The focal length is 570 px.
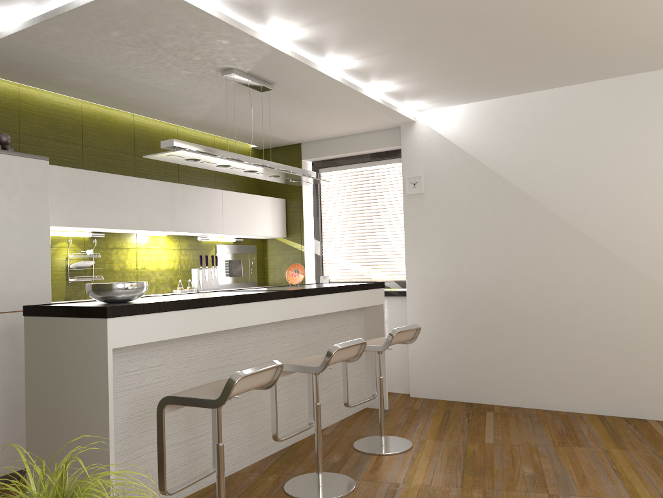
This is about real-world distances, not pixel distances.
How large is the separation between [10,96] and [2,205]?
1027mm

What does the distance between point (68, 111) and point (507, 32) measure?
3340 mm

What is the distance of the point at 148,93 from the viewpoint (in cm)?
444

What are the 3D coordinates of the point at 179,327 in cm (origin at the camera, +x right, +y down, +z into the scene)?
(-80, 41, 301)

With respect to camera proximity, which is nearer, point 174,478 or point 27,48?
point 174,478

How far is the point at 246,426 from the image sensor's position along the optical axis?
3.76 meters

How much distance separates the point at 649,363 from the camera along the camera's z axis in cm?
454

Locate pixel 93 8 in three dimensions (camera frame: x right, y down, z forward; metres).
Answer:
(-1.24, -1.25, 2.99)

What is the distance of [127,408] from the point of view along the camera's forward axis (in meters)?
2.96

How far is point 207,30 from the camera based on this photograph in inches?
131

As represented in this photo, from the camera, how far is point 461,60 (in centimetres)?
418

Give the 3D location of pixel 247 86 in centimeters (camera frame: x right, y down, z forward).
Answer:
(-62, -119, 422)

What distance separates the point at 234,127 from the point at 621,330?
12.7 feet

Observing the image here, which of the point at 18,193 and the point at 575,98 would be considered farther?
the point at 575,98

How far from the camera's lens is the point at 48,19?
10.2 feet

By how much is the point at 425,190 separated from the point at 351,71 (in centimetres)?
160

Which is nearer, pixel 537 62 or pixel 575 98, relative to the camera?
pixel 537 62

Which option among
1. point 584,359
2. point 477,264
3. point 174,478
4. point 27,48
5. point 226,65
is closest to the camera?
point 174,478

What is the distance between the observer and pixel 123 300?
3010 mm

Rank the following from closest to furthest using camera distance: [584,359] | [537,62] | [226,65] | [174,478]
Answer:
[174,478] → [226,65] → [537,62] → [584,359]

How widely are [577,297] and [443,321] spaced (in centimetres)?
120

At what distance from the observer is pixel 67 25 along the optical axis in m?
3.19

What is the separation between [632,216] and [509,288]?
115cm
